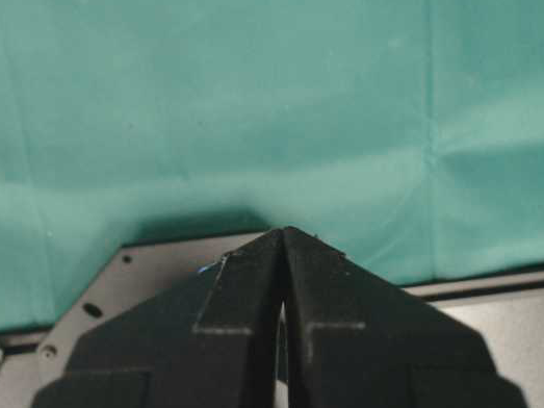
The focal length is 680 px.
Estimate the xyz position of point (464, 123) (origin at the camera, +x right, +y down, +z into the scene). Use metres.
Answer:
(0.117, -0.049, 0.411)

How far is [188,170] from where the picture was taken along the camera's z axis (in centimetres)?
40.5

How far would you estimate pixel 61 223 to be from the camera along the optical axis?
0.41 m

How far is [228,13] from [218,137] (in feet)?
0.23

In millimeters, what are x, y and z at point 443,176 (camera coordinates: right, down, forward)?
(108, -17, 423)

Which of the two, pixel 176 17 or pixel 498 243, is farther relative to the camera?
pixel 498 243

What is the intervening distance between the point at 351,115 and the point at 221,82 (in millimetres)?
79

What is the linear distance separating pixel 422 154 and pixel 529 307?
0.467 ft

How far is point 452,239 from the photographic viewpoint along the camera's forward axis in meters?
0.44

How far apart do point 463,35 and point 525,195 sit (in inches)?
4.46

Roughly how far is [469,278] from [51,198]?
10.78 inches

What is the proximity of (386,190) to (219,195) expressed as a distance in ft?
0.34

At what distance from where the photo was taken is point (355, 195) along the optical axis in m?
0.42

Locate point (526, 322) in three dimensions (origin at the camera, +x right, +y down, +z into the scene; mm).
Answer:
(179, 83, 469)

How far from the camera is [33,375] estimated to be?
44.6 cm

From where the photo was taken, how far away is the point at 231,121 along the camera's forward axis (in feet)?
1.30

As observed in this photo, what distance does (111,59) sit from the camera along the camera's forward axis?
379 mm

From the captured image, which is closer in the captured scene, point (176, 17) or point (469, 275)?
point (176, 17)

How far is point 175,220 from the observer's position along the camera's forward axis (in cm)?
41.6

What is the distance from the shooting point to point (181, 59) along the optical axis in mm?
382
